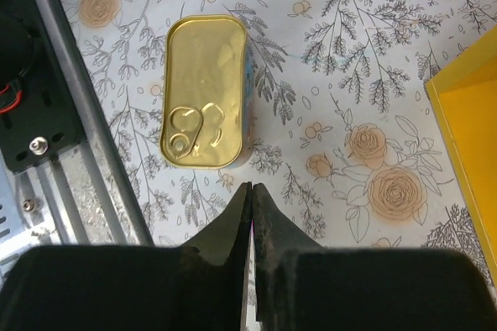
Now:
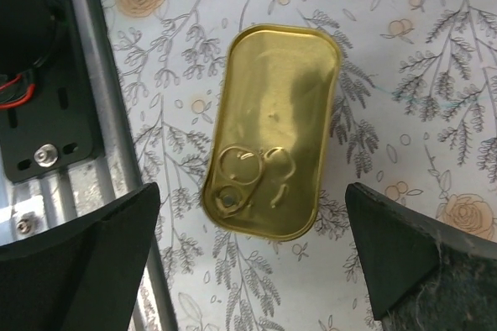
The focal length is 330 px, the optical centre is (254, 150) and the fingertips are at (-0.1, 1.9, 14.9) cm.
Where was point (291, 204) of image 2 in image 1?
[225, 142]
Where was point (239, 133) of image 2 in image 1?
[182, 98]
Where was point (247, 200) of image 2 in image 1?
[193, 143]
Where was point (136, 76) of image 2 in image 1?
[103, 73]
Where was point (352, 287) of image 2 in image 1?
[289, 208]
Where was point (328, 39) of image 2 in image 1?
[237, 20]
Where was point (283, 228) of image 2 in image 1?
[221, 159]
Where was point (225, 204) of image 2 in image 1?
[178, 149]
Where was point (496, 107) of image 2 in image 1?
[378, 56]
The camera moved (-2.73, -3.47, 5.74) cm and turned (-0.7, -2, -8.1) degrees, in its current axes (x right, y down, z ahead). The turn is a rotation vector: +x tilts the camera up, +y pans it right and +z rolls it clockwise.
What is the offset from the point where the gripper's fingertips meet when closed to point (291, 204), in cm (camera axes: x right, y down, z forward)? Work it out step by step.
Match in image 1: (225, 142)
Lens distortion: small
With the camera's turn undone = (225, 142) rotated by (0.7, 2, 8.1) degrees = (238, 135)
Parallax in y = 135 - 204 = -69 px
Pixels from centre = 135 - 150 = -15 px
Depth = (focal length × move down - pixels from centre × move ahead) / parallax = (330 × (-3.47) - (-15) × 5.74) / (-69) = (-1145.1 - (-86.1)) / (-69) = -1059 / (-69) = 15.3 cm
Right of the camera = (x - centre x) × depth / focal length = (291 - 254) × 15.3 / 330 = 1.7 cm
Down from the camera = (y - centre y) × depth / focal length = (204 - 150) × 15.3 / 330 = 2.5 cm
Offset = (right, down, depth) - fingertips = (1.7, 2.5, 15.3) - (-0.1, 1.9, 14.9) = (1.8, 0.6, 0.4) cm
Between the fingers? yes
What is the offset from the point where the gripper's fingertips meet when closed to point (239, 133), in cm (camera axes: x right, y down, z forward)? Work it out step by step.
Match in image 1: (182, 98)
Lens distortion: small
With the camera's turn undone = (182, 98) rotated by (0.7, 2, 8.1) degrees = (202, 85)
Parallax in y = 85 - 133 = -48 px
Pixels from centre = 85 - 150 = -65 px
Depth = (focal length × move down - pixels from centre × move ahead) / parallax = (330 × (-3.47) - (-65) × 5.74) / (-48) = (-1145.1 - (-373.1)) / (-48) = -772 / (-48) = 16.1 cm
Right of the camera = (x - centre x) × depth / focal length = (239 - 254) × 16.1 / 330 = -0.7 cm
Down from the camera = (y - centre y) × depth / focal length = (133 - 150) × 16.1 / 330 = -0.8 cm
Offset = (right, down, depth) - fingertips = (-0.7, -0.8, 16.1) - (-0.1, 1.9, 14.9) = (-0.6, -2.7, 1.2) cm
Between the fingers? no
